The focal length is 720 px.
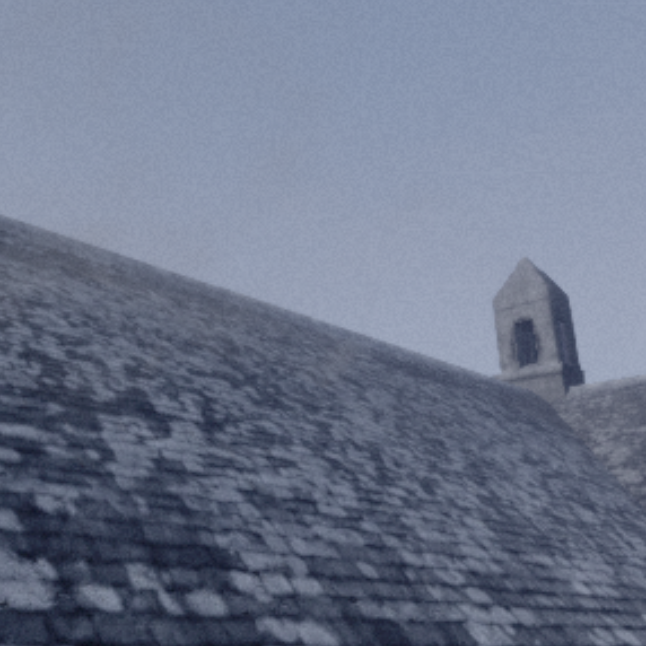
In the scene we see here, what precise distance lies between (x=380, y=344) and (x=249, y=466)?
9541 mm

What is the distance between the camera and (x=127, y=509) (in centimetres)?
570

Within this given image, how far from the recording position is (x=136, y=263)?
12.4 meters

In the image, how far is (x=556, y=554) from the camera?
10.4 metres

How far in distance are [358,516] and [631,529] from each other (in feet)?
24.0

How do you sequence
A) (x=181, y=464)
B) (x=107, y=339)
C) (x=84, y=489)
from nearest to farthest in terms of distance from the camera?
(x=84, y=489)
(x=181, y=464)
(x=107, y=339)

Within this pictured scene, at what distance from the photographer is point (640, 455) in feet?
55.8

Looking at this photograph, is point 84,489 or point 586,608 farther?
point 586,608

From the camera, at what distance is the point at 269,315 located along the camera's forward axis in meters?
14.4

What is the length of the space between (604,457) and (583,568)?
24.5ft

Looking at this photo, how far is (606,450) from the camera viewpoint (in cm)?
1767

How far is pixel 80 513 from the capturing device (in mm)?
5300

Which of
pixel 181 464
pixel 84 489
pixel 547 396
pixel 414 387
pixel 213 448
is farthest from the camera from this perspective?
pixel 547 396

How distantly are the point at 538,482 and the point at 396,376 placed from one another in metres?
3.25

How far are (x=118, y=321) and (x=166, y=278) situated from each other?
3114mm

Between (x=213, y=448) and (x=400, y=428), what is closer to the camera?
(x=213, y=448)

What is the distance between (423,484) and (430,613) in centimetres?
300

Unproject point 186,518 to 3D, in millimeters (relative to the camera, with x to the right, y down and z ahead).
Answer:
(-1184, 1638, 6087)

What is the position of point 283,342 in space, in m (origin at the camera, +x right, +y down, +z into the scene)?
(-0.80, 0.33, 13.17)

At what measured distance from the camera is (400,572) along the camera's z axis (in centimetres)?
745

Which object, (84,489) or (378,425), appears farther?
(378,425)

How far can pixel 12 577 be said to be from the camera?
4363 millimetres

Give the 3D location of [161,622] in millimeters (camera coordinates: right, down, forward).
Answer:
(-1106, 1991, 4841)
